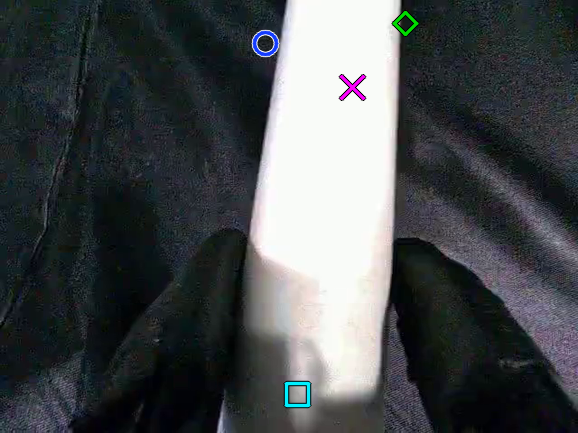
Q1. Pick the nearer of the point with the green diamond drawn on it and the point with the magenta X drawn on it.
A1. The point with the magenta X drawn on it.

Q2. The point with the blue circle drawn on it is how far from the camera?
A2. 16.6 cm.

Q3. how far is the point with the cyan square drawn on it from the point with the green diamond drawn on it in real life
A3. 15.9 cm.

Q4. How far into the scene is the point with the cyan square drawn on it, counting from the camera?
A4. 7.5 cm.

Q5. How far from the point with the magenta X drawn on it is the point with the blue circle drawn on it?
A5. 8.8 cm.

